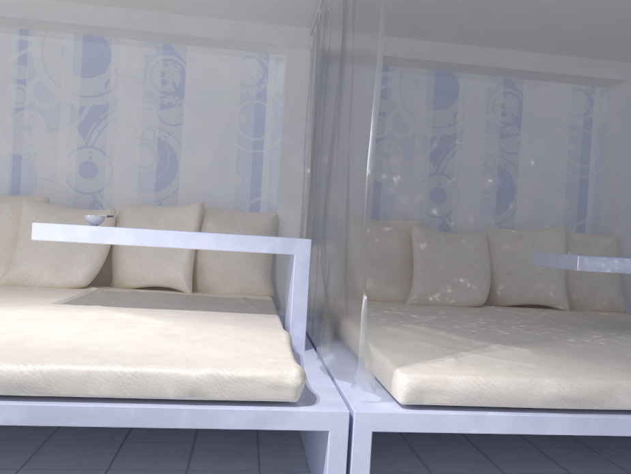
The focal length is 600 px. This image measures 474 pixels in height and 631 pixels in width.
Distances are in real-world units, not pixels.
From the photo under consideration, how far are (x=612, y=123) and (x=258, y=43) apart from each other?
7.85ft

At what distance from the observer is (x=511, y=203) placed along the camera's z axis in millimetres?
4000

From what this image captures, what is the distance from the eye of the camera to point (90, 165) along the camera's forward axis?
3.69 metres

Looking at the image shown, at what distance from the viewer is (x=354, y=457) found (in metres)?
1.63

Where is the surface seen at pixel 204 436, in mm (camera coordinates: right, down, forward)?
(-411, 738, 2232)

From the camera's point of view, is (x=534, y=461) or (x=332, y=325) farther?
(x=534, y=461)

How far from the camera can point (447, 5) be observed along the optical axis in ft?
10.3

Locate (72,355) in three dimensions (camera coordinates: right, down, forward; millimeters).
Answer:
(-664, 324, 1657)

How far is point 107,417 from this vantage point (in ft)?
5.11

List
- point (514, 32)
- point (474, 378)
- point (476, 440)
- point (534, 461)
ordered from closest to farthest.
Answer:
point (474, 378) → point (534, 461) → point (476, 440) → point (514, 32)

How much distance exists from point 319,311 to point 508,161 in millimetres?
2100

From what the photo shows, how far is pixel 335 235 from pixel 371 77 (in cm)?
65

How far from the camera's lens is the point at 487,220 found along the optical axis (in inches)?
157

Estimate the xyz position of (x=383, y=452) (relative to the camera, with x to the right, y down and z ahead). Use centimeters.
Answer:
(25, 78, 217)

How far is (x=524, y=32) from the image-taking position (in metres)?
3.45

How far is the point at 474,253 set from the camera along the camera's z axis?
11.8 ft

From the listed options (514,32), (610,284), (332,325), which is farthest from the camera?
(610,284)

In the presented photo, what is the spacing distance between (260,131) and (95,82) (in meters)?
1.03

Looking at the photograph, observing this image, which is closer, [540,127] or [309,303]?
[309,303]

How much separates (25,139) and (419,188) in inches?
96.3

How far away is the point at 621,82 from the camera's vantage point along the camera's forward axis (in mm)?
3925

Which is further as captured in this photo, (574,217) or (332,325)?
(574,217)

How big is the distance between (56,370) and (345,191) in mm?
1041
